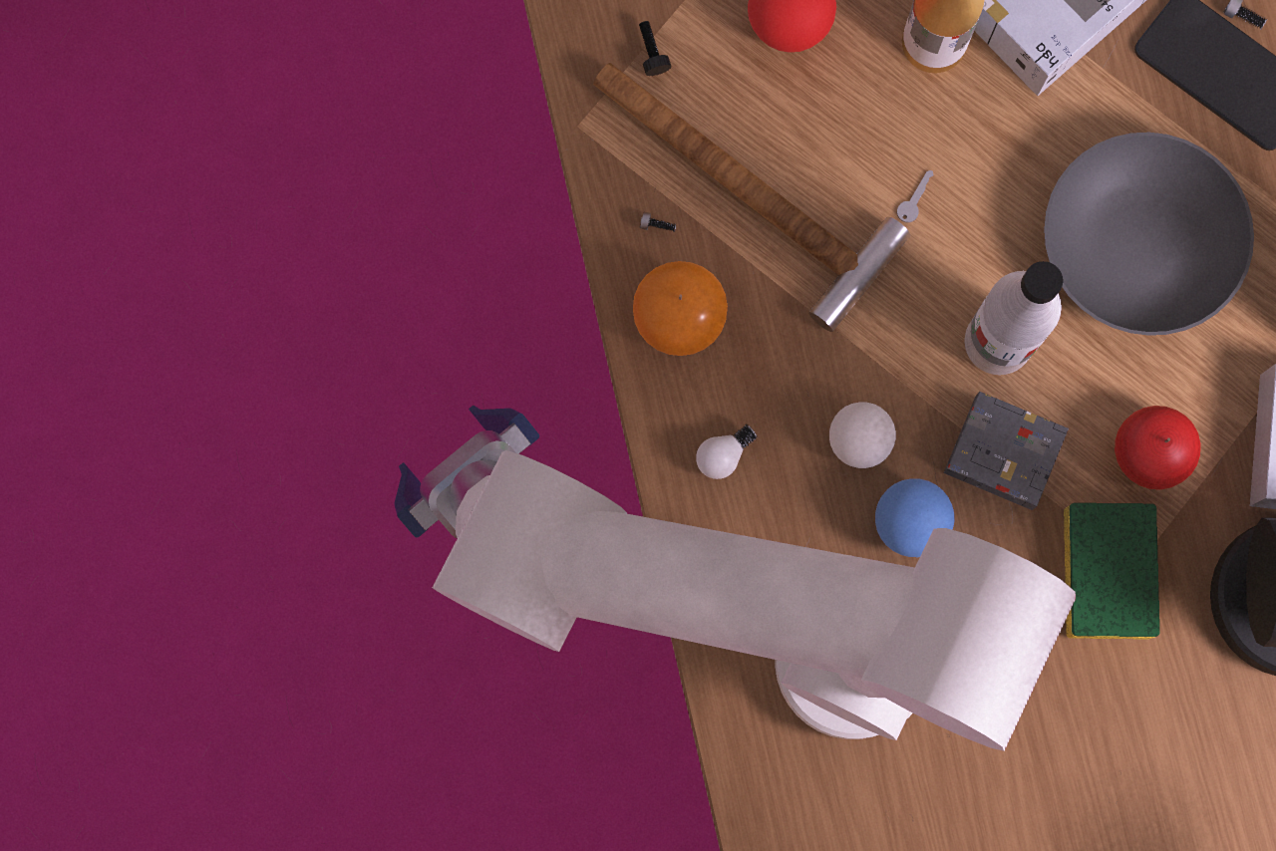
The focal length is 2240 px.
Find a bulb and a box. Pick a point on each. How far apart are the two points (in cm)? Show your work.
Bulb: pixel (724, 452), depth ≈ 190.7 cm
Box: pixel (1006, 450), depth ≈ 191.2 cm
Gap across the image ≈ 24.1 cm
Depth gap = 191.2 - 190.7 = 0.5 cm
Straight-line distance = sqrt(gap across the image^2 + depth gap^2) = sqrt(24.1^2 + 0.5^2) = 24.1 cm
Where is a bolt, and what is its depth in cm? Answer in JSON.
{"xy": [656, 223], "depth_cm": 196.7}
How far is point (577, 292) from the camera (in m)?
2.796
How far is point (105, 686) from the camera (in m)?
2.719
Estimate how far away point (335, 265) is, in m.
2.805
